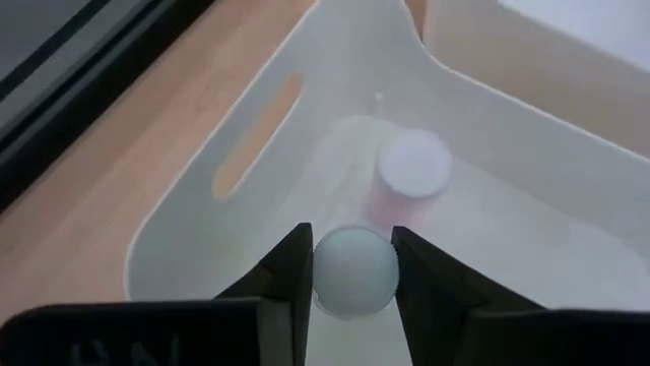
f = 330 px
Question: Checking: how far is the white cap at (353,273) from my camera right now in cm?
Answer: around 9.3 cm

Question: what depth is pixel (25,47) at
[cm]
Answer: around 19.8 cm

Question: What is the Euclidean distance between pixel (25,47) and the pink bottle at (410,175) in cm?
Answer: around 24.2 cm

